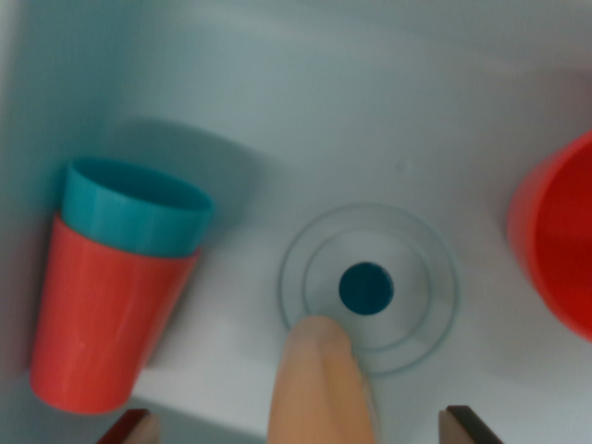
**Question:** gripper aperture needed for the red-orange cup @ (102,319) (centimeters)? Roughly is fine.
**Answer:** approximately 3 cm

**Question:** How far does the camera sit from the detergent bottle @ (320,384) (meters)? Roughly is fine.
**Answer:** approximately 0.14 m

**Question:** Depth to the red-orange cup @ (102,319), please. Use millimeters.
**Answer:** approximately 157 mm

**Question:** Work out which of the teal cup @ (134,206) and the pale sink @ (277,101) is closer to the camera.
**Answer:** the teal cup

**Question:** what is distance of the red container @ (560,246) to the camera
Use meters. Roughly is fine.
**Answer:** approximately 0.18 m

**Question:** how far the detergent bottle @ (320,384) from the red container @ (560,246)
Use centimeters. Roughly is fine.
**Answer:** approximately 9 cm

